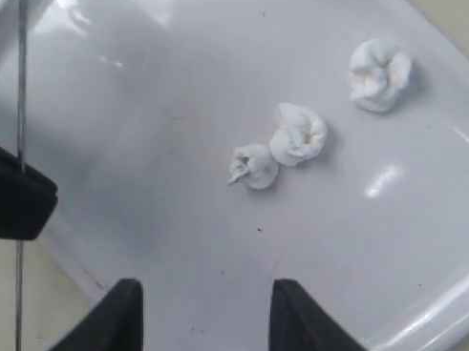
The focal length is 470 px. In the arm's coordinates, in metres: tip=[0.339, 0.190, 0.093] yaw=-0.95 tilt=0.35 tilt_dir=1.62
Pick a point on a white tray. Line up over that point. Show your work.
White tray: pixel (191, 73)
Going straight down, the gripper lands at: (271, 223)
Gap right in the picture ~ -0.041 m
Gap up in the picture ~ 0.067 m
Picture right, in the arm's axes = (cos(yaw), sin(yaw)) = (cos(-0.95), sin(-0.95)) = (0.582, -0.813)
Picture up, in the arm's axes = (-sin(yaw), cos(yaw)) = (0.813, 0.582)
Move = gap right * picture right + gap up * picture up = -0.041 * (0.582, -0.813) + 0.067 * (0.813, 0.582) = (0.031, 0.072) m
New position = tip + move = (0.339, 0.190) + (0.031, 0.072) = (0.370, 0.262) m
Distance to move = sqrt(0.031**2 + 0.072**2) = 0.078 m
Lined up before the move (within 0.02 m)? 0.078 >= 0.02, so no
